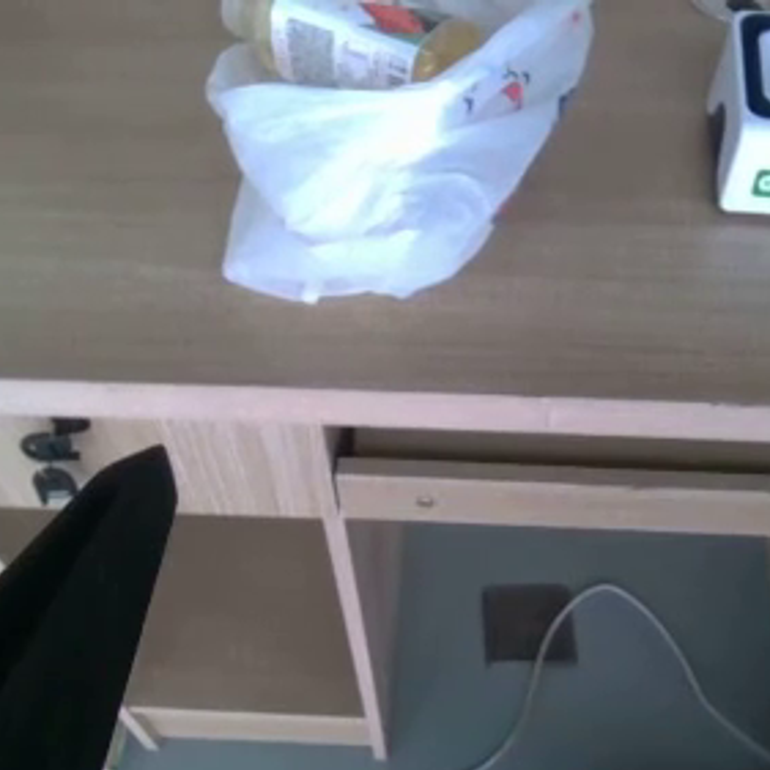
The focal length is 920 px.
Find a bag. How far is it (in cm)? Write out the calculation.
Position in the image: (385, 174)
Endpoints: (237, 159), (544, 141)
Span in the image = sqrt((544 - 237)^2 + (159 - 141)^2) = 308 px
True span: about 14.5 cm
Depth = focal length * true span / span in the image = 920 * 14.5 / 308 = 43.3 cm
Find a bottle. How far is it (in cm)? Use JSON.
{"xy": [354, 58], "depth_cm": 53.5}
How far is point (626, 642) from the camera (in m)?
1.121
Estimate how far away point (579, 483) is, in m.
0.535
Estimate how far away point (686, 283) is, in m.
0.495
